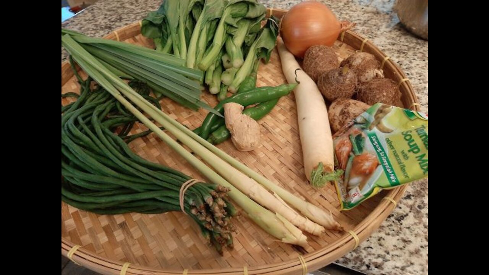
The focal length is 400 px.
30cm wide hole, the woven bamboo tray pass or not
True or false?
=> false
I need to know which of the yardlong bean bundle and the taro root at (379, 92) is farther from the camera. Answer in a sentence.
=> I'd go with the taro root.
how long is the taro root at (379, 92)
Tell me briefly.
=> About 6.1cm, I think.
How wide does the soup mix packet measure? Answer in a sentence.
=> It's about 9.7cm across.
